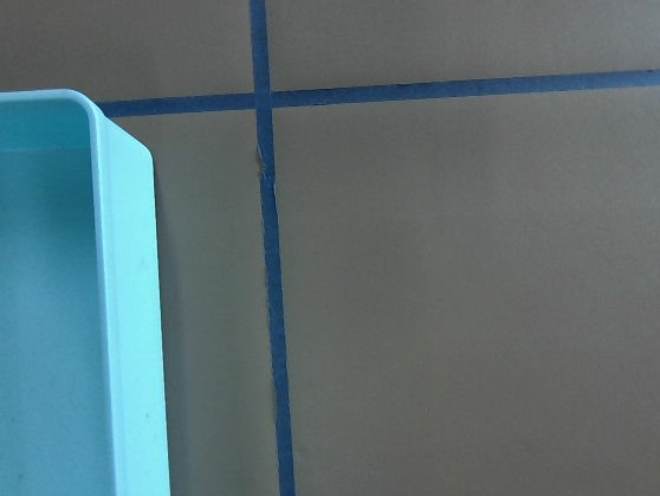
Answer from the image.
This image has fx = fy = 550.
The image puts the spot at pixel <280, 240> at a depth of 35 cm.
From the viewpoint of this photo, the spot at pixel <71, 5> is 35 cm away.
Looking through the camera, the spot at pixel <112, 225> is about 27 cm away.
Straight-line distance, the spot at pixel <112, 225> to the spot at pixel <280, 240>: 11 cm.
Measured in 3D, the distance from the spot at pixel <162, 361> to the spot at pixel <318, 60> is 21 cm.
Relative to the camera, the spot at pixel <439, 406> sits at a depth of 36 cm.
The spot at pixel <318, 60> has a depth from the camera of 35 cm.
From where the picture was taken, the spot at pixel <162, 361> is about 35 cm away.
